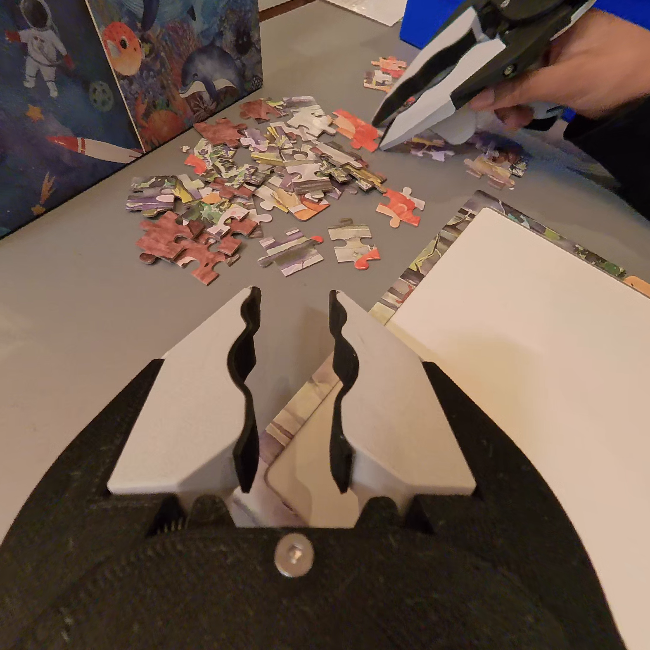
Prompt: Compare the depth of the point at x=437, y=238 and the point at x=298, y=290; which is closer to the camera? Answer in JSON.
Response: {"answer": "point at x=298, y=290"}

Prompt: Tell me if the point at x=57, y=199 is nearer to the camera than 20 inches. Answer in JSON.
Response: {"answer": true}

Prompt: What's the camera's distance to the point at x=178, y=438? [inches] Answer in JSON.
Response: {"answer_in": 3}

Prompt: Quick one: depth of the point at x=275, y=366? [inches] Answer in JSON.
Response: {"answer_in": 7}

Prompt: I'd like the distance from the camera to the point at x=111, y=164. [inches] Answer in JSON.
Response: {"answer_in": 9}

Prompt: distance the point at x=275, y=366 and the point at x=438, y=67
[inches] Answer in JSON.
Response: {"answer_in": 11}

